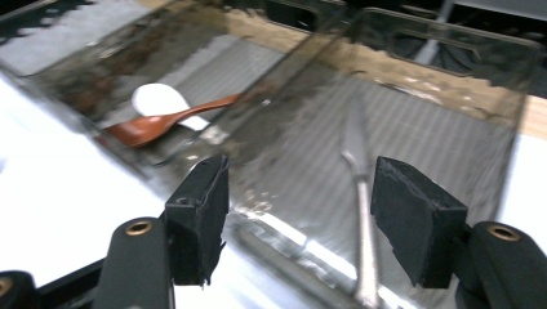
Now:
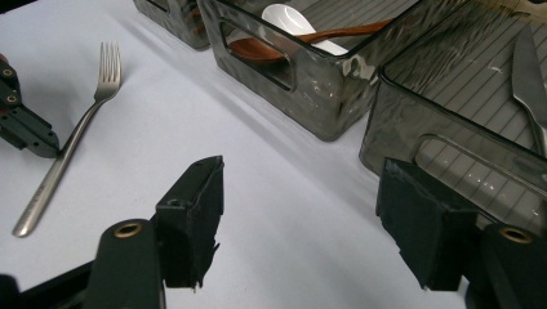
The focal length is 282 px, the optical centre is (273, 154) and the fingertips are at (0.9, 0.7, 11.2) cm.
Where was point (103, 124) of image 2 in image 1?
out of view
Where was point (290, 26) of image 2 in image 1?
[162, 105]
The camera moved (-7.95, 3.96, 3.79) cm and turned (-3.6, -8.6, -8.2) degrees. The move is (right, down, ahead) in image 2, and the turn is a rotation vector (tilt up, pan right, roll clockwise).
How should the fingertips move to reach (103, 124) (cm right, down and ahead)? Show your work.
Same point in image 1: out of view, so can't triangulate
Depth by eye ≈ 25.1 cm
Right of the camera ≈ -15.3 cm
Down from the camera ≈ -2.7 cm
Offset = (right, down, depth) − fingertips = (-15.3, -2.7, 25.1) − (0.9, 0.7, 11.2) = (-16.2, -3.4, 13.9) cm
Would closing now pinch that exact spot? no
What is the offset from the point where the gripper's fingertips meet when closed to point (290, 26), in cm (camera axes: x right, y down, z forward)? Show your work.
Same point in image 1: (162, 105)
Lens distortion: small
Corrected for the turn = (162, 105) rotated by (3.6, 8.6, 8.2) degrees = (216, 77)
Parallax in x = 216 − 290 = -74 px
Pixels from centre = 216 − 273 = -57 px
Depth = (focal length × move right − pixels from centre × move ahead) / parallax = (282 × (-7.95) − (-57) × 3.79) / (-74) = (-2241.9 − (-216.03)) / (-74) = -2025.87 / (-74) = 27.4 cm
Right of the camera = (x − centre x) × depth / focal length = (290 − 273) × 27.4 / 282 = 1.7 cm
Down from the camera = (y − centre y) × depth / focal length = (26 − 154) × 27.4 / 282 = -12.4 cm
Offset = (right, down, depth) − fingertips = (1.7, -12.4, 27.4) − (0.9, 0.7, 11.2) = (0.8, -13.1, 16.2) cm
Would closing now pinch that exact spot? no
